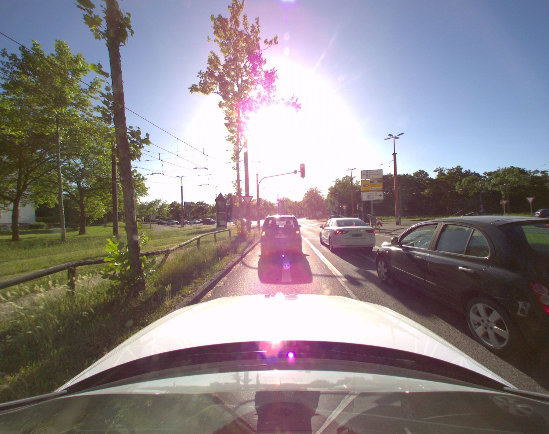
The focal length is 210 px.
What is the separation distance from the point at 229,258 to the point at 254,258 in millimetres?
1208

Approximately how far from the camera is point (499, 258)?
2380mm

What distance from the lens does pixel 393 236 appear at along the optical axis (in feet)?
13.8

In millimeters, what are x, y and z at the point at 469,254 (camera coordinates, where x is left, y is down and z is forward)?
(-2475, 492, 2662)

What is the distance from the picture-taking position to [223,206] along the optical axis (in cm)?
3041

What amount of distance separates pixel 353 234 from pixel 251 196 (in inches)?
332

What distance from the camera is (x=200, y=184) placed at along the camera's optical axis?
22.3 metres

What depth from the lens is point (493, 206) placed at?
54199 millimetres

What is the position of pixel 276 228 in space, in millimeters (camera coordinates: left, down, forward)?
(70, 586, 9868)

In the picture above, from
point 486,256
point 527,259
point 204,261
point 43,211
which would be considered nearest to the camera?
point 527,259

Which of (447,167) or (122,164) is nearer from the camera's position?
(122,164)

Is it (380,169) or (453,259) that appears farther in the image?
(380,169)

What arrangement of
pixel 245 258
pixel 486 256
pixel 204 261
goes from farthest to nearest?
pixel 245 258 > pixel 204 261 > pixel 486 256

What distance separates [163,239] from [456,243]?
1755cm

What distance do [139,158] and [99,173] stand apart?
1054 inches

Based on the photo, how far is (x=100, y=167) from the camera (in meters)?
21.5

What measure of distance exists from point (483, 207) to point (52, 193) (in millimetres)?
86638

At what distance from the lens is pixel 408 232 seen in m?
4.13

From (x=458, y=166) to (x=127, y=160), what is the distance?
267 ft

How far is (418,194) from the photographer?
2293 inches

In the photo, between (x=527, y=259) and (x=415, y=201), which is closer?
(x=527, y=259)

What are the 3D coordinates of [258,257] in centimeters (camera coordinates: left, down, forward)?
(76, 158, 785)

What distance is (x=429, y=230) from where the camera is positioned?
3.46 metres
